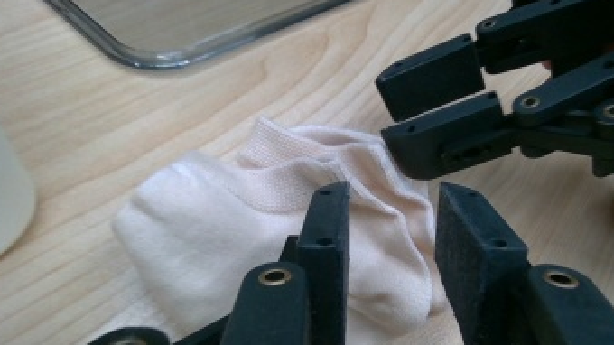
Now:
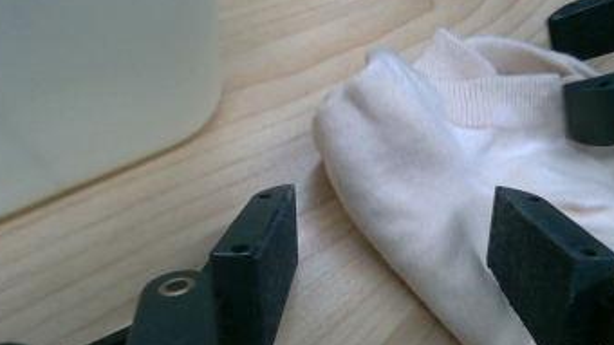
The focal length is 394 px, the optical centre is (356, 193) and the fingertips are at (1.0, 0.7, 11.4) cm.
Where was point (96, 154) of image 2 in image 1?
out of view
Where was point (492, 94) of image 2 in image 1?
[295, 179]
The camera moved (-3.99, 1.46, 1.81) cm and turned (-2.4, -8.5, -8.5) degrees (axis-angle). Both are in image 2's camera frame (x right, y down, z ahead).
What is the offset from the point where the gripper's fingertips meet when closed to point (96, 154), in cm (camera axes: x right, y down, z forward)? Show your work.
Match in image 1: out of view, so can't triangulate
Depth by eye ≈ 10.3 cm
Right of the camera = (x - centre x) * depth / focal length = (96 - 356) * 10.3 / 394 = -6.8 cm
Down from the camera = (y - centre y) * depth / focal length = (154 - 193) * 10.3 / 394 = -1.0 cm
From the fingertips = (right, down, depth) - fingertips = (-6.8, -1.0, 10.3) - (1.0, 0.7, 11.4) = (-7.8, -1.7, -1.1) cm
Would closing now pinch that exact spot? no
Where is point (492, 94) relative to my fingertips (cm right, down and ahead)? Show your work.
Match in image 1: (295, 179)
Lens distortion: small
Without the rotation = (295, 179) rotated by (2.4, 8.5, 8.5) degrees = (358, 158)
Shift in x = 358 - 492 = -134 px
Pixels from centre = 358 - 356 = 2 px
Depth = (focal length * move right - pixels from centre * move ahead) / shift = (394 * (-3.99) - 2 * 1.81) / (-134) = (-1572.06 - 3.62) / (-134) = -1575.68 / (-134) = 11.8 cm
Right of the camera = (x - centre x) * depth / focal length = (492 - 356) * 11.8 / 394 = 4.1 cm
Down from the camera = (y - centre y) * depth / focal length = (94 - 193) * 11.8 / 394 = -3.0 cm
From the fingertips = (right, down, depth) - fingertips = (4.1, -3.0, 11.8) - (1.0, 0.7, 11.4) = (3.1, -3.7, 0.4) cm
Would closing now pinch that exact spot? no
